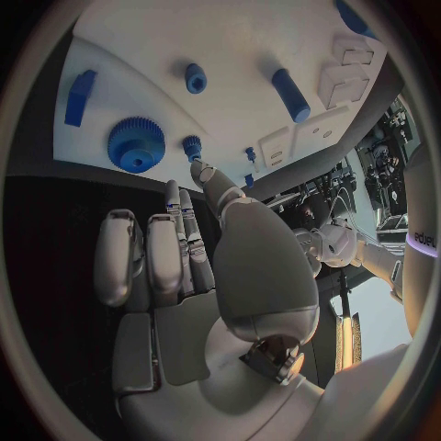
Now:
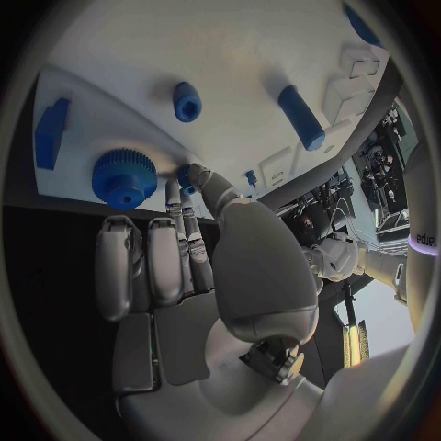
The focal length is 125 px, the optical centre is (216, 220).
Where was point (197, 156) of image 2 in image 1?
[202, 128]
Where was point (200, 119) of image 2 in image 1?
[206, 92]
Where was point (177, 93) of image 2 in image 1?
[188, 72]
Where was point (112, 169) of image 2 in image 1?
[128, 133]
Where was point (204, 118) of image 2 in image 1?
[209, 91]
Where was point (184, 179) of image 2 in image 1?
[189, 148]
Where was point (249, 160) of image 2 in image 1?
[248, 137]
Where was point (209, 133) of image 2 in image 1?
[213, 107]
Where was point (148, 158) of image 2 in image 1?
[159, 127]
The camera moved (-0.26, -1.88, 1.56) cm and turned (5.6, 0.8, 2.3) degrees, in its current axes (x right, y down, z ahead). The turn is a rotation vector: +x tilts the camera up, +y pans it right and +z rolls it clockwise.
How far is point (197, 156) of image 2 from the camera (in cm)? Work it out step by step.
Match in image 1: (202, 128)
Lens distortion: too large to triangulate
Depth by eye ≈ 11.3 cm
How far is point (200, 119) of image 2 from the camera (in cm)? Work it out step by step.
Match in image 1: (206, 92)
Lens distortion: too large to triangulate
Depth by eye ≈ 7.7 cm
